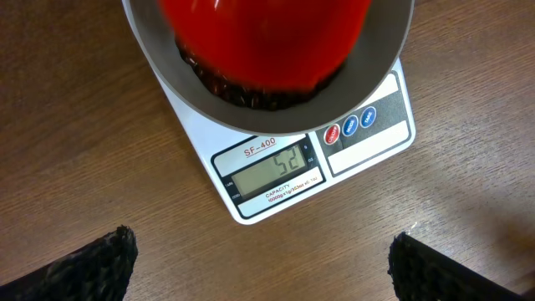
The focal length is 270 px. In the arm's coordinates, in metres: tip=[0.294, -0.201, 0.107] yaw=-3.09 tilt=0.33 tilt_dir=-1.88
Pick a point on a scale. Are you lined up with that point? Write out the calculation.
Scale: pixel (268, 170)
Spot straight below the gripper: (250, 178)
Offset right in the picture ≈ 0.013 m
Offset up in the picture ≈ 0.005 m
Picture right, in the arm's axes = (cos(yaw), sin(yaw)) = (cos(-3.09), sin(-3.09)) = (-0.999, -0.052)
Picture up, in the arm's axes = (-sin(yaw), cos(yaw)) = (0.052, -0.999)
Move = offset right × picture right + offset up × picture up = 0.013 × (-0.999, -0.052) + 0.005 × (0.052, -0.999) = (-0.013, -0.006) m
Goal = tip + move = (0.294, -0.201) + (-0.013, -0.006) = (0.281, -0.207) m
Distance to move = √((-0.013)² + (-0.006)²) = 0.014 m
Lined up (within 0.02 m)? 0.014 < 0.02, so yes
